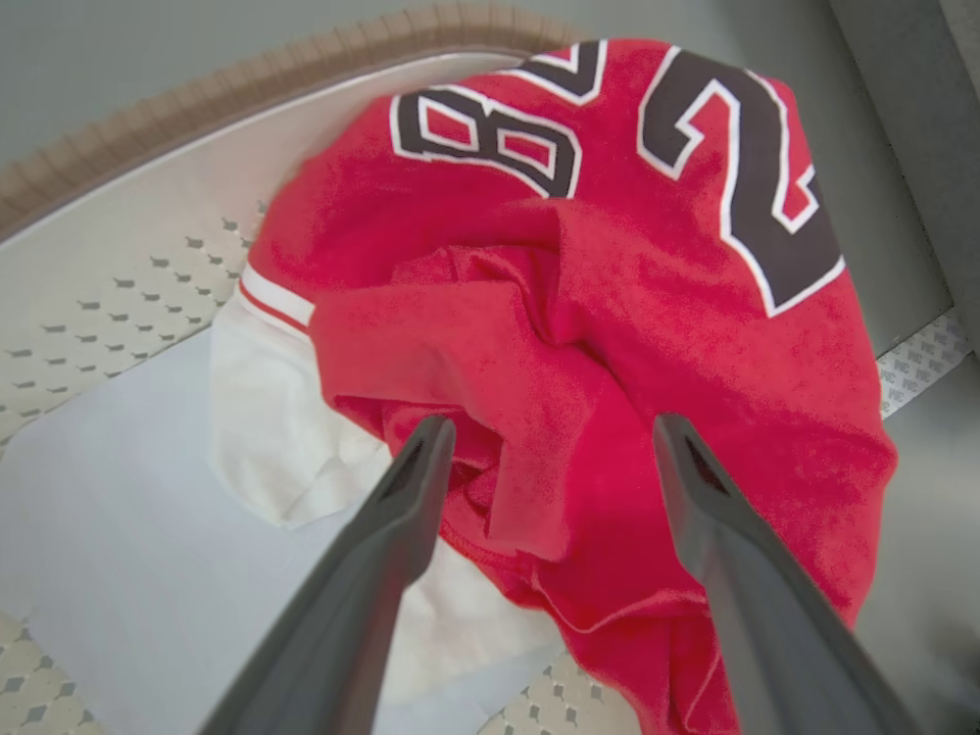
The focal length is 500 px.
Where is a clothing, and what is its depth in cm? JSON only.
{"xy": [548, 266], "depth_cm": 14.2}
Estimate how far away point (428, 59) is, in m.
0.140
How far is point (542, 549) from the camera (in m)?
0.160
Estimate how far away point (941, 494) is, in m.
0.368
